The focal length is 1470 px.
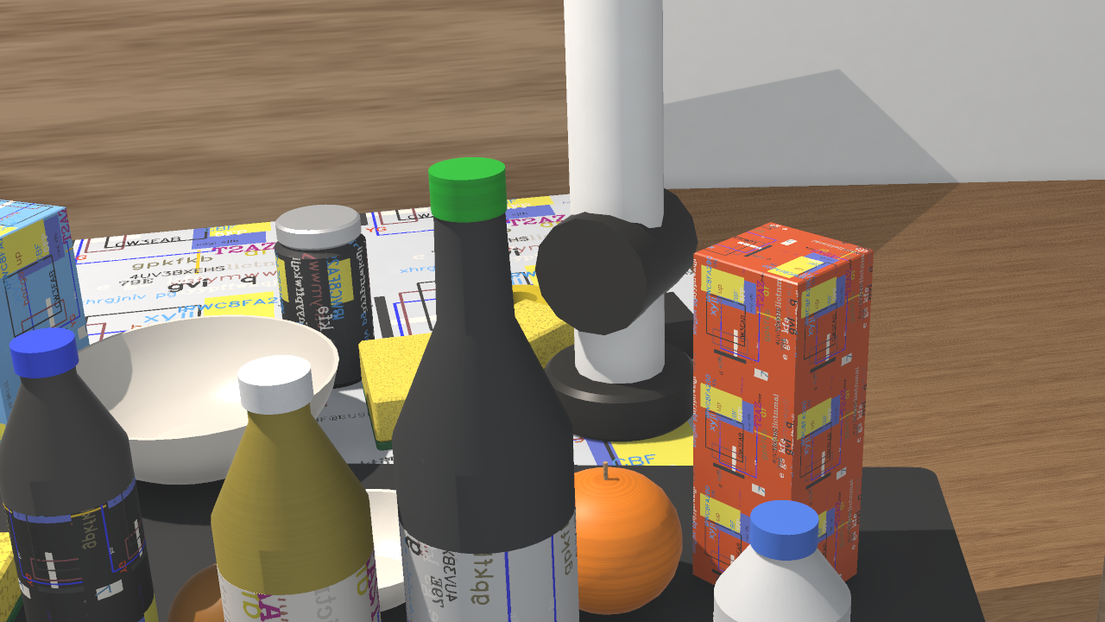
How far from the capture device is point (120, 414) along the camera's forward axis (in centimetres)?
102.8

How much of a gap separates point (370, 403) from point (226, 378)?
12.6 cm

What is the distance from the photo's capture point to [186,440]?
0.897 metres

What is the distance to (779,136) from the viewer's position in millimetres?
4364

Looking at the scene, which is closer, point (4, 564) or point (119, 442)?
point (119, 442)

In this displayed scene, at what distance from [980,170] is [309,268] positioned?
143.79 inches

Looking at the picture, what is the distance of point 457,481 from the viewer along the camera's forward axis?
1.915ft

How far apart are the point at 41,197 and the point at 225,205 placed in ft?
0.562

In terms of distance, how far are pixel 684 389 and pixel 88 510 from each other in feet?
1.420

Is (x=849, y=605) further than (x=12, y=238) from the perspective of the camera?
No

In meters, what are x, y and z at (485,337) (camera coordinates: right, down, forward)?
(-0.027, 0.010, 0.583)

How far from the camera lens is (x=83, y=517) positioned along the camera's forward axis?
70.9cm

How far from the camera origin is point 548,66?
1.448 meters

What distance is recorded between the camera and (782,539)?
639mm

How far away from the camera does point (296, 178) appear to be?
1.442m

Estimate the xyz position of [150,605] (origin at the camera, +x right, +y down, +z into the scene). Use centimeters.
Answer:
(-20.7, 15.2, 75.8)

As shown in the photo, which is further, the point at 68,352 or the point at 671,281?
the point at 671,281

